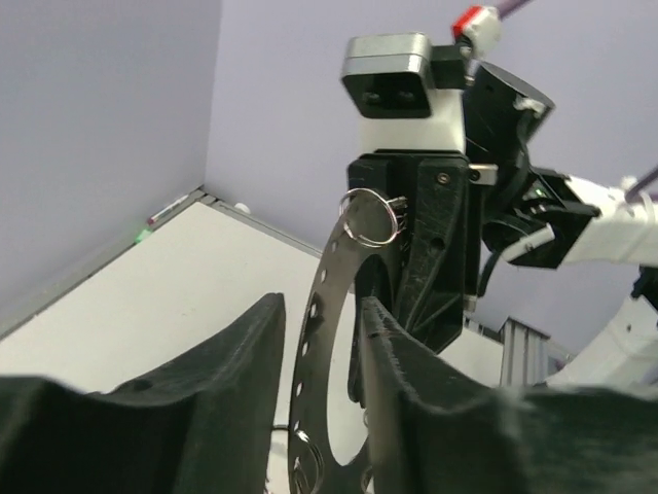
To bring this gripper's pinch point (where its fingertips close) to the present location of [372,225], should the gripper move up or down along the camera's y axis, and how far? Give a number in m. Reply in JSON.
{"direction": "up", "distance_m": 0.029}

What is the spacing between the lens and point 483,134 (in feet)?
0.935

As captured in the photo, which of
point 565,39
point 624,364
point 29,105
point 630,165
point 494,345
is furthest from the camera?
point 494,345

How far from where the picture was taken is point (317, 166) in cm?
91.5

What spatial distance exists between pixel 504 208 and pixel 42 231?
64.7 cm

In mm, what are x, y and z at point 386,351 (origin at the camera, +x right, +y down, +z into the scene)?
(12, 22, 93)

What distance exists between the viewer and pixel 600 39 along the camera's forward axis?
0.632 metres

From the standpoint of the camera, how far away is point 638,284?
0.477m

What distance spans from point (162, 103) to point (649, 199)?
728 mm

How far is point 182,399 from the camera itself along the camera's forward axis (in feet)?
0.202

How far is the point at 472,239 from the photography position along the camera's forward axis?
24.4cm

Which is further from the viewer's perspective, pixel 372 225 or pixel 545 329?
pixel 545 329

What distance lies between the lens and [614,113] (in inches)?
26.47

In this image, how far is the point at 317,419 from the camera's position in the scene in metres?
0.193

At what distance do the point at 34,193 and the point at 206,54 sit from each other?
40.3 centimetres

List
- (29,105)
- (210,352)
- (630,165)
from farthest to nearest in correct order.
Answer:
(630,165) > (29,105) > (210,352)

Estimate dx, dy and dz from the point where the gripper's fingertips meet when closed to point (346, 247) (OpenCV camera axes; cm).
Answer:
(1.1, -1.9, 7.0)

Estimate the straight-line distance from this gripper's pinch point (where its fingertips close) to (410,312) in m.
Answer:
0.079

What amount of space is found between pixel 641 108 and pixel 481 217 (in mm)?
598

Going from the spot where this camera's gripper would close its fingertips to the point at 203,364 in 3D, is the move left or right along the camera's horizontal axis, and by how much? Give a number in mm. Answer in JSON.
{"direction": "left", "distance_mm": 22}

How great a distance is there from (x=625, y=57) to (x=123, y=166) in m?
0.801

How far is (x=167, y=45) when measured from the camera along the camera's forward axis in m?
0.725

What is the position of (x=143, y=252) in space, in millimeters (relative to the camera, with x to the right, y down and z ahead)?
(-340, 11, 820)

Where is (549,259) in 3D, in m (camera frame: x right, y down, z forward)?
(0.167, 0.010, 0.331)

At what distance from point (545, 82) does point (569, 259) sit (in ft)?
1.511

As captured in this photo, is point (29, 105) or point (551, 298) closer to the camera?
point (29, 105)

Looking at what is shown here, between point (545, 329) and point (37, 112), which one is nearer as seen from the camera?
point (37, 112)
